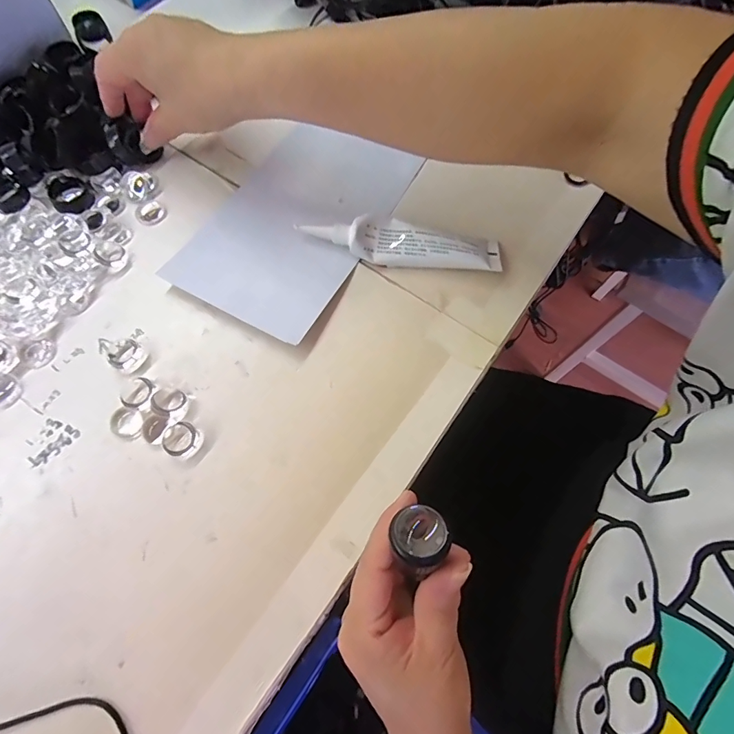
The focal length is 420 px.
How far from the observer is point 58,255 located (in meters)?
0.293

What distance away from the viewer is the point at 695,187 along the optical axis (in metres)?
0.197

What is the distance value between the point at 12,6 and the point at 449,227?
0.415 meters

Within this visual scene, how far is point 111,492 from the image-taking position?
25.2cm

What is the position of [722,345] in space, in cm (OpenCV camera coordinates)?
(21.1, -1.3, 24.9)

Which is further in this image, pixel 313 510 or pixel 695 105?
pixel 313 510

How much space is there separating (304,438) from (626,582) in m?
0.216

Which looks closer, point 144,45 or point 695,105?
point 695,105

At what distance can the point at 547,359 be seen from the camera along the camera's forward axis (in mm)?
1103

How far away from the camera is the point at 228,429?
266 millimetres

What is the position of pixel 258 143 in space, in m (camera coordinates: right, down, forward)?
(-0.091, -0.188, 0.353)

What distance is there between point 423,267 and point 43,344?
10.58 inches

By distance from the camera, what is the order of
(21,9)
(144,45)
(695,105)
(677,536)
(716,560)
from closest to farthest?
1. (695,105)
2. (716,560)
3. (677,536)
4. (144,45)
5. (21,9)

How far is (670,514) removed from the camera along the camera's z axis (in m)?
0.244

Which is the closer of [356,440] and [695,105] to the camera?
[695,105]

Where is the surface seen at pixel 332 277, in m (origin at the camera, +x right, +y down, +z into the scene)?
(-0.025, -0.064, 0.302)

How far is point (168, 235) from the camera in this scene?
0.322 metres

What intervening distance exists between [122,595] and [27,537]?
0.223 feet

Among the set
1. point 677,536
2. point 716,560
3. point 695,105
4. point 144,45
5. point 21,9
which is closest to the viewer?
point 695,105

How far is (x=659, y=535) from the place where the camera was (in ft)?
0.810

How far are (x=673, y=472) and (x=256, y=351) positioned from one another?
0.268 meters

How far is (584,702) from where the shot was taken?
0.239 metres

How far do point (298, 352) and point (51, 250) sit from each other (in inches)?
7.40
